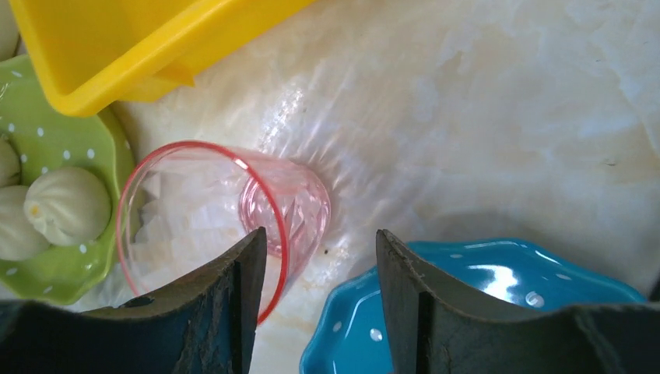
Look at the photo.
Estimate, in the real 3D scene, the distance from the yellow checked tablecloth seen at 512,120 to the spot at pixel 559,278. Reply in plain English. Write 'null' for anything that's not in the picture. null
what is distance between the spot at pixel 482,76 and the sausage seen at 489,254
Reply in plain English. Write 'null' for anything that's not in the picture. null
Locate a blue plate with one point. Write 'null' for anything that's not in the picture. 465,267
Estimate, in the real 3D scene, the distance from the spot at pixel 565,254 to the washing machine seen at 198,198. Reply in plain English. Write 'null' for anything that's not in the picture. null
